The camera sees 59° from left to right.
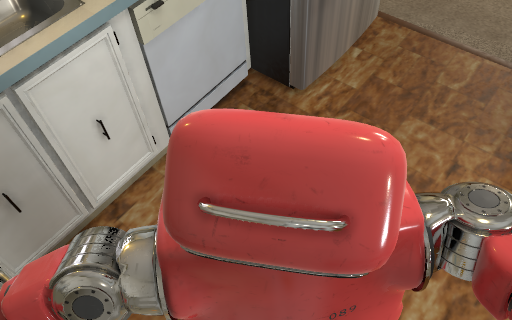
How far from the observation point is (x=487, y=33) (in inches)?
107.71

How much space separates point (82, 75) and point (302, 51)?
3.556ft

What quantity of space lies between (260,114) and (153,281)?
0.899 feet

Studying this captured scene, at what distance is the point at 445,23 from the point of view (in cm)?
281.1

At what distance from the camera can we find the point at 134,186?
220.3 cm

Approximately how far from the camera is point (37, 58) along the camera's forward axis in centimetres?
143.2

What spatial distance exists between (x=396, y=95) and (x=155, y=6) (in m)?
1.407

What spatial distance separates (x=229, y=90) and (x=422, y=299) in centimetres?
141.0

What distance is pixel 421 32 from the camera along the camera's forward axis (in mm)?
2771

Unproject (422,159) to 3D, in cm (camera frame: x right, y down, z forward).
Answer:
(81.9, -0.2, 221.2)

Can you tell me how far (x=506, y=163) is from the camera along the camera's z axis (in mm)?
2174

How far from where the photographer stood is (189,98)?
2.212m

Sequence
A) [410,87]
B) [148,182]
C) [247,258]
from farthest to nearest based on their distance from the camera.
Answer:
[410,87], [148,182], [247,258]

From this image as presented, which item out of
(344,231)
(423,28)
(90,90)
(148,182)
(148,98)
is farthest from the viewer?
(423,28)

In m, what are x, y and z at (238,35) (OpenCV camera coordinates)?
(-0.089, -0.631, 2.281)

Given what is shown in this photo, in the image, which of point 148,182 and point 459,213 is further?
point 148,182

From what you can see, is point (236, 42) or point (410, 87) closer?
point (236, 42)

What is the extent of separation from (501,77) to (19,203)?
2485 mm

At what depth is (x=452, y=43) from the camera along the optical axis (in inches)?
106.06

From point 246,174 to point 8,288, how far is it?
0.413 metres

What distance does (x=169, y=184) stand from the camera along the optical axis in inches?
13.46

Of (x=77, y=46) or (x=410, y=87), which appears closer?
(x=77, y=46)

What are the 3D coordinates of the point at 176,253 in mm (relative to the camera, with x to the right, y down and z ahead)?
(-87, 102, 492)
